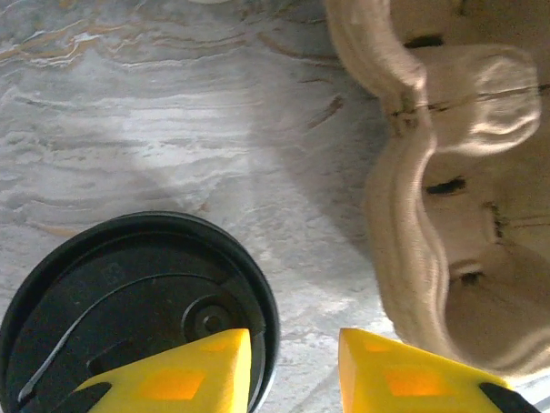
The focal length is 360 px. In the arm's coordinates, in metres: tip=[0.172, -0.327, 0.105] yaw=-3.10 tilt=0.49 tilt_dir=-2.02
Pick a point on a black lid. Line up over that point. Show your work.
Black lid: at (145, 283)
Where the gripper would land: (271, 314)
Error right in the picture ≈ -0.039 m
Error up in the picture ≈ 0.015 m
Picture right, in the arm's axes = (cos(yaw), sin(yaw)) = (cos(-3.10), sin(-3.10)) = (-0.999, -0.042)
Picture up, in the arm's axes = (-sin(yaw), cos(yaw)) = (0.042, -0.999)
Move = error right × picture right + error up × picture up = -0.039 × (-0.999, -0.042) + 0.015 × (0.042, -0.999) = (0.040, -0.013) m
Goal = tip + move = (0.172, -0.327) + (0.040, -0.013) = (0.212, -0.340) m
Length of the move = √(0.040² + (-0.013)²) = 0.042 m
Already lined up (within 0.02 m)? 0.042 ≥ 0.02, so no
